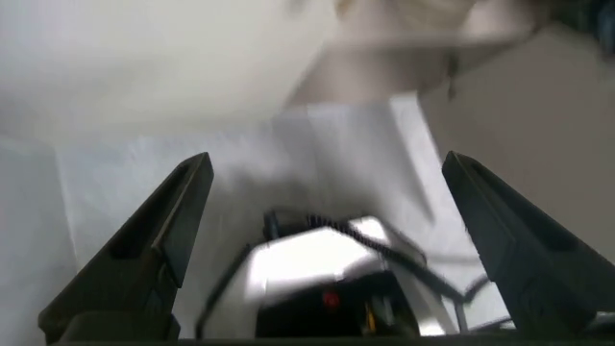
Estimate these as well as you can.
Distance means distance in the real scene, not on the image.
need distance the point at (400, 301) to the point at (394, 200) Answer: 329 millimeters
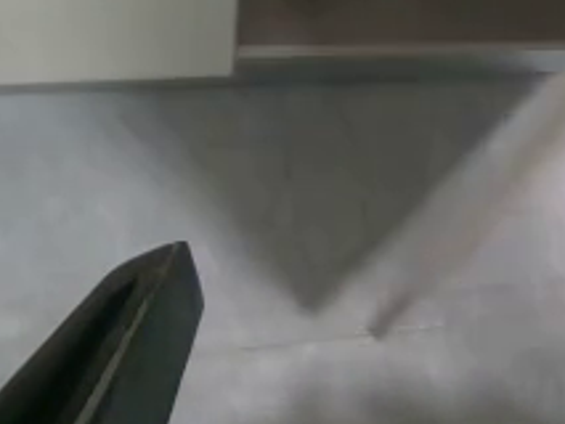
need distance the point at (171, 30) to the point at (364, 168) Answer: 261 millimeters
